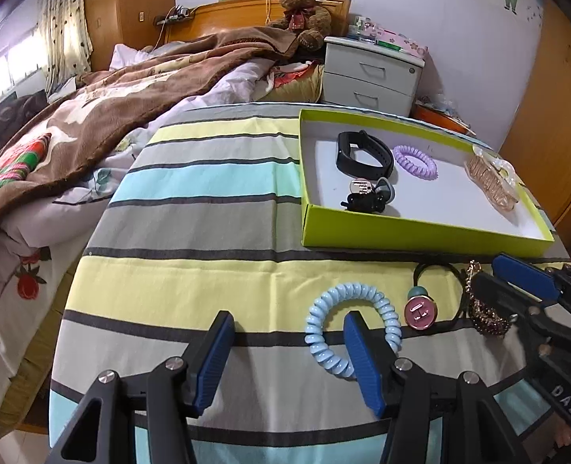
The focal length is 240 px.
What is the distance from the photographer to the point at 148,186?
0.627ft

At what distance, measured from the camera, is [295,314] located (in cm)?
12.5

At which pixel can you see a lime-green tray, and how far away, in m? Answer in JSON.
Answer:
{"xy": [410, 235], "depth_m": 0.138}

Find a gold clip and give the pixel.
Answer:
(491, 177)

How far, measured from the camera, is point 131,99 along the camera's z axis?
0.47 m

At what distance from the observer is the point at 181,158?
22.2 cm

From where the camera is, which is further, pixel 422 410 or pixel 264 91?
pixel 264 91

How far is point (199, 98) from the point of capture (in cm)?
47.6

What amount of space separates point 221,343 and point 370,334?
0.212 feet

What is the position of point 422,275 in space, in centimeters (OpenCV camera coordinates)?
(9.3, 2.7, 14.4)

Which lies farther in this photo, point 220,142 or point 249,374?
point 220,142

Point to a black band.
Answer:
[365,156]

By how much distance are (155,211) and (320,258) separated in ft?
0.42

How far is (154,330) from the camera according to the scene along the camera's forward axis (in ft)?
0.37

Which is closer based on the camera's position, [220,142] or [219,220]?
[219,220]

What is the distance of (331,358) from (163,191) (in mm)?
180

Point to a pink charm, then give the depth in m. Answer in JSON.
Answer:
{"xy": [421, 310], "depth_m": 0.117}

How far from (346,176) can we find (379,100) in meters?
0.88

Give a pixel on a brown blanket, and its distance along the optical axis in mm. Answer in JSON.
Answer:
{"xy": [106, 100], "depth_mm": 489}

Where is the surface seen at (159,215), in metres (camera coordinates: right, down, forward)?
(-0.096, -0.014, 0.169)

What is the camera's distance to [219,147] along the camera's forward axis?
0.23 m

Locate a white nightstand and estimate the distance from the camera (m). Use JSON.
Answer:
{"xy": [371, 74], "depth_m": 0.784}

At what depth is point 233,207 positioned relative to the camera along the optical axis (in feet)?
0.57
